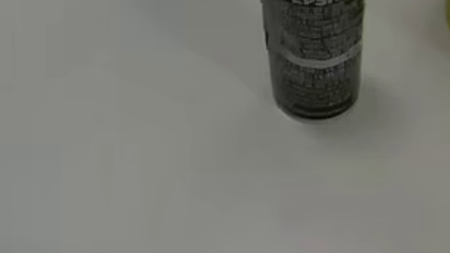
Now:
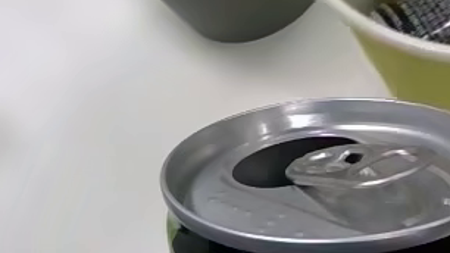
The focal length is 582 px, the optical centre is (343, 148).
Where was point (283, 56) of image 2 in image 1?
out of view
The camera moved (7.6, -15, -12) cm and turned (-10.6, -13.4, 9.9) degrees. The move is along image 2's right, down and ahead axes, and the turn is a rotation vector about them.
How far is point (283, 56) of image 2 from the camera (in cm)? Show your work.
Same point in image 1: out of view, so can't triangulate
Depth by eye: about 51.9 cm
